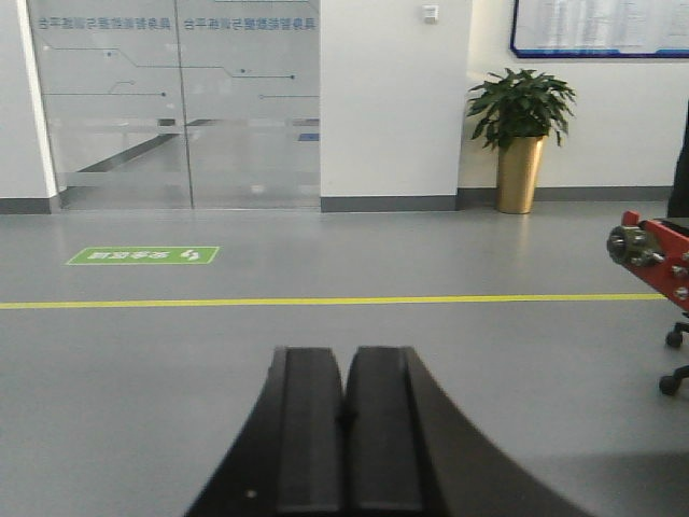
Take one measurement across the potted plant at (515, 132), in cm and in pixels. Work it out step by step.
Physical size ≈ 90.2 cm
Edge pixels: (502, 212), (526, 70)
Apparent size = √((526 − 502)² + (212 − 70)²) = 144 px
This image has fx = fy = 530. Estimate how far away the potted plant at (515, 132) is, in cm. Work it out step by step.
Distance = focal length × physical size ÷ apparent size = 530 × 90.2 ÷ 144 = 332.0 cm
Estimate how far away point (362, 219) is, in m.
3.415
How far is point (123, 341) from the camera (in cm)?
198.3
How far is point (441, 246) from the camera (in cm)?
292.9
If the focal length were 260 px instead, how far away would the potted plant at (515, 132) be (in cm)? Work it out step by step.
Distance = focal length × physical size ÷ apparent size = 260 × 90.2 ÷ 144 = 162.9 cm
